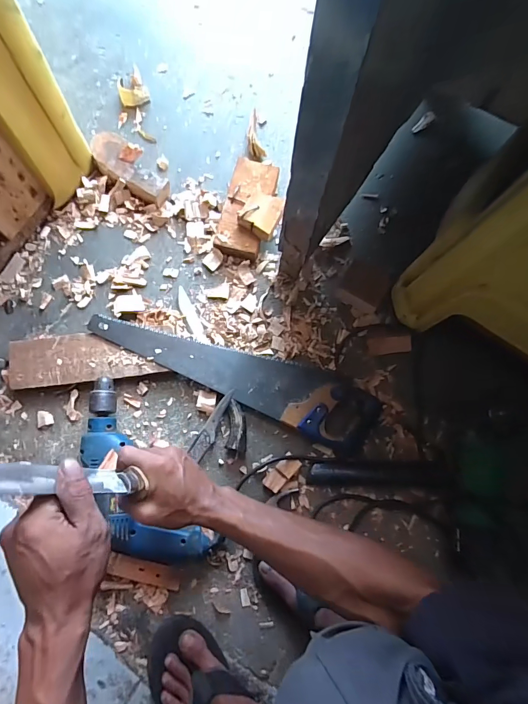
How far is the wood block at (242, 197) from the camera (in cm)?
68.0
